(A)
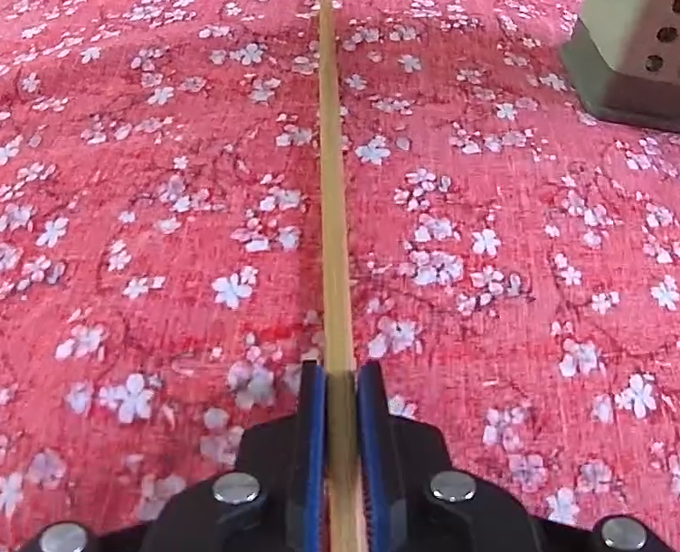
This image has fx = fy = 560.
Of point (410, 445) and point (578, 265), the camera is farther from point (578, 265).
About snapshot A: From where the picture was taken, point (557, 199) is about 7.0 inches away.
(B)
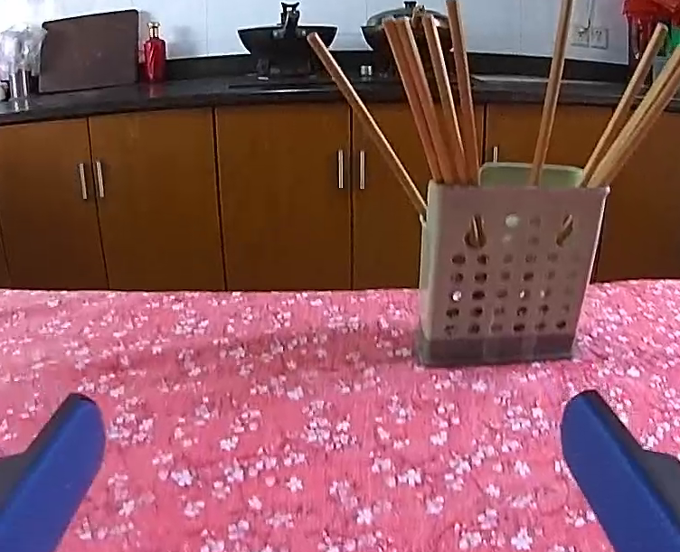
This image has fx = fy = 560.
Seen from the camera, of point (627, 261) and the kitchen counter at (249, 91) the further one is point (627, 261).
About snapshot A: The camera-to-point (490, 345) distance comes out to 5.6 inches.
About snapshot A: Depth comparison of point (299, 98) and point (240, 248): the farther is point (299, 98).
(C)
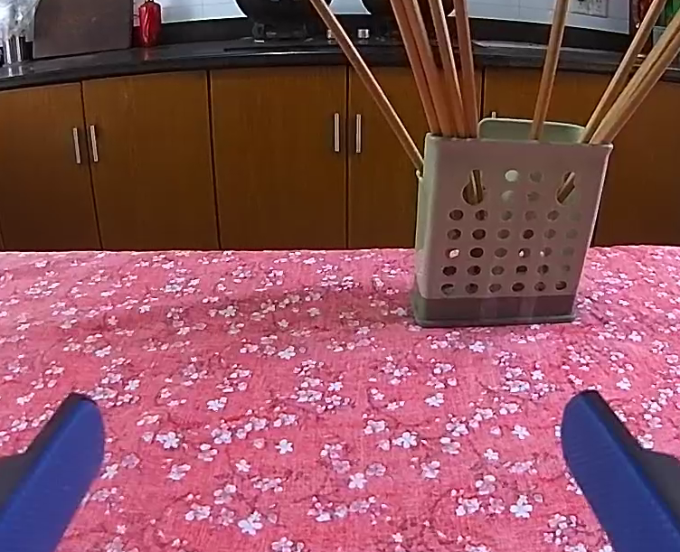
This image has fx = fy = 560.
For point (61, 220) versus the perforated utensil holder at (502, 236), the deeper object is point (61, 220).
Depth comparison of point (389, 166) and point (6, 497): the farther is point (389, 166).
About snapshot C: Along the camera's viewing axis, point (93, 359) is 14.4 inches out.
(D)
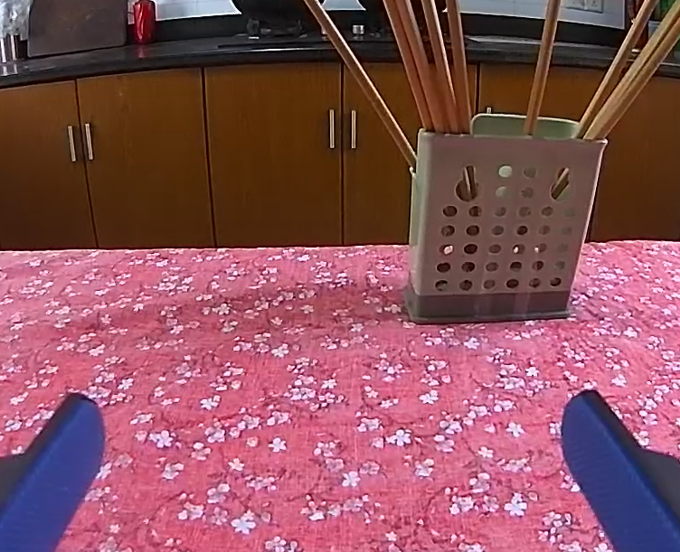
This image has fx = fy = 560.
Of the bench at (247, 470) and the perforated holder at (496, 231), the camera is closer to the bench.
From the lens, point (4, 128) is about 57.2 inches away.
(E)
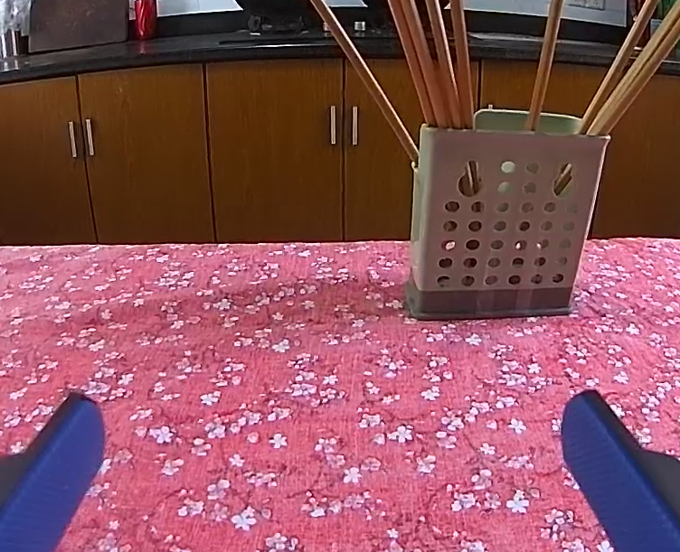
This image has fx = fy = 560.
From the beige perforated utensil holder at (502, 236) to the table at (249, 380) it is 7.9 inches.
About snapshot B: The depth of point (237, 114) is 58.7 inches.
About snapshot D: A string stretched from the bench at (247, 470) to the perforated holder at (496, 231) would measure 9.3 inches.
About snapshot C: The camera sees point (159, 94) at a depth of 57.1 inches.
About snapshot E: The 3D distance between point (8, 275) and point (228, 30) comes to 66.0 inches.
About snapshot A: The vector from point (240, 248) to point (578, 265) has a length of 4.0 inches.
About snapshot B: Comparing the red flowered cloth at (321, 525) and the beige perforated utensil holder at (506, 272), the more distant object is the beige perforated utensil holder.
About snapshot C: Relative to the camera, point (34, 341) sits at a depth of 14.8 inches.
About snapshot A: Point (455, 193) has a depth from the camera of 6.9 inches.
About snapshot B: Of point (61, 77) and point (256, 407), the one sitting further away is point (61, 77).
